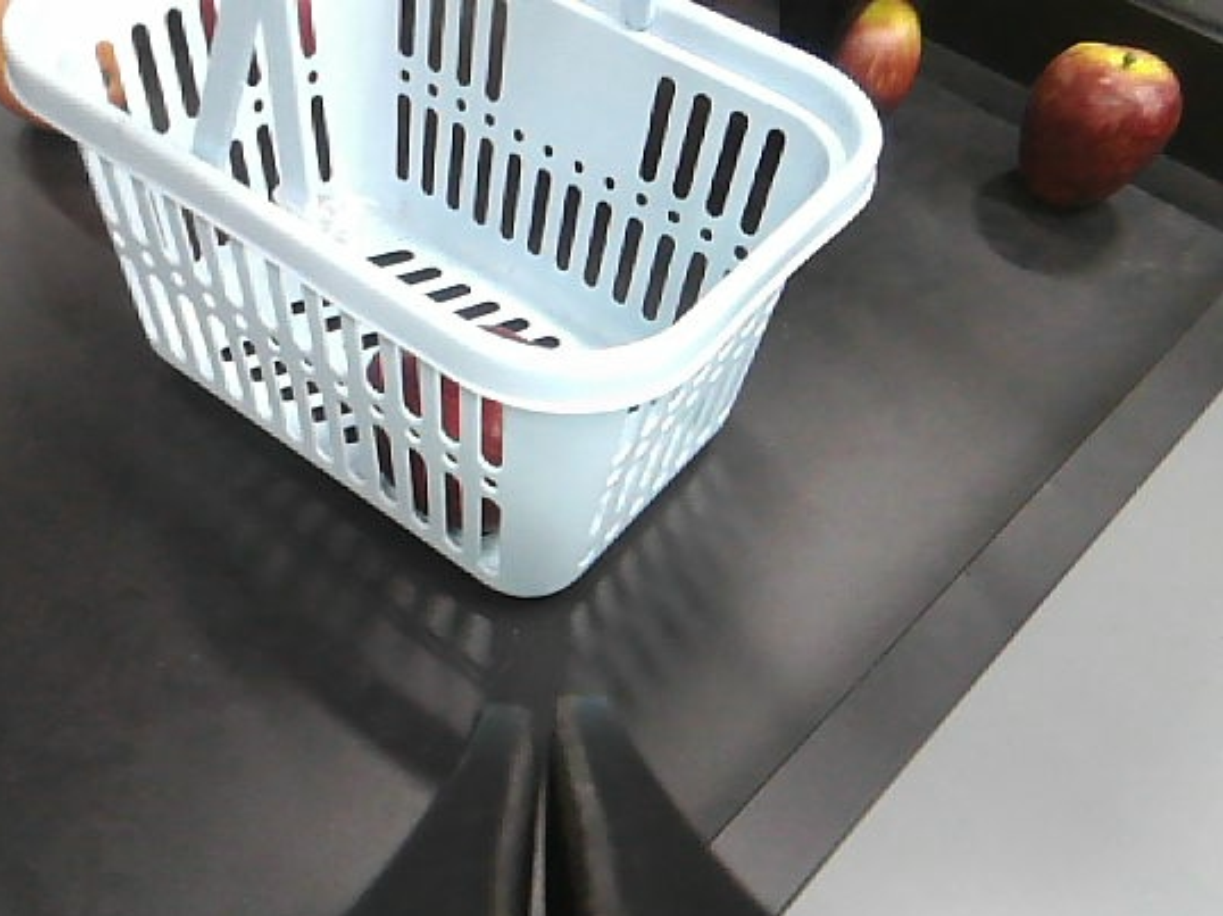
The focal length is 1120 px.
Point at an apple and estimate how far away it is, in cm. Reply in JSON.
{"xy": [1103, 107], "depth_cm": 56.3}
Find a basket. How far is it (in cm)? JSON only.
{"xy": [471, 244], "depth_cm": 53.9}
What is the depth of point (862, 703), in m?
0.355
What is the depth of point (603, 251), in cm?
49.5
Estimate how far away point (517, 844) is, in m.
0.087
